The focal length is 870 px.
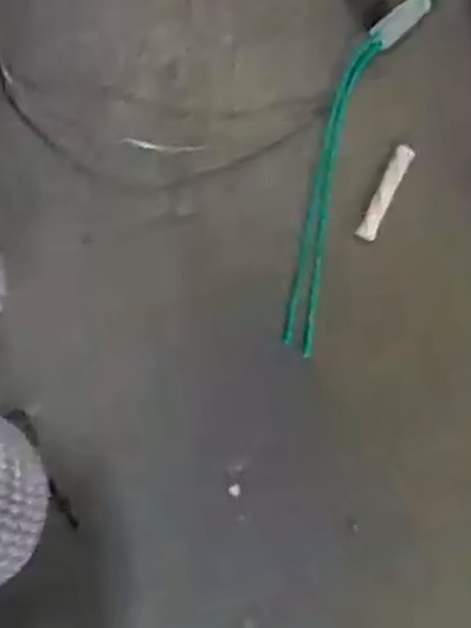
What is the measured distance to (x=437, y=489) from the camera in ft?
0.699

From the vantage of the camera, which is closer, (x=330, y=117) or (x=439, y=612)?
(x=439, y=612)

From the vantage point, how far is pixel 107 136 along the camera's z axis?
0.223m

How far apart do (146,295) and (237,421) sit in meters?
0.037

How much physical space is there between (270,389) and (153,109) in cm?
7.8

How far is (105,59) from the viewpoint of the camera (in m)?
0.225

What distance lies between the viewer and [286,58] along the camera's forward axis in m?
0.233

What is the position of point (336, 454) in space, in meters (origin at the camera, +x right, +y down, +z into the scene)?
(0.023, 0.032, 0.212)

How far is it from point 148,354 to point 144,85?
0.072m

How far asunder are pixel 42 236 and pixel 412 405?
9.8cm

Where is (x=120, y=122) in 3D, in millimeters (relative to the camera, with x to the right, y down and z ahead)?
(-30, -50, 224)

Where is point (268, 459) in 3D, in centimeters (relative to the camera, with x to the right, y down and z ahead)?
(0.7, 3.3, 21.0)

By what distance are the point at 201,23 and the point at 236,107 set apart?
2.7 cm

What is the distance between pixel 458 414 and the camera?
0.714 ft

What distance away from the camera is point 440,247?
22.6 cm

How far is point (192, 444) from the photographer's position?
0.681ft

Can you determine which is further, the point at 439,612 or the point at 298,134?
the point at 298,134

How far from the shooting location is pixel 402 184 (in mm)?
228

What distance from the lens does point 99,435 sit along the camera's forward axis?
0.203 m
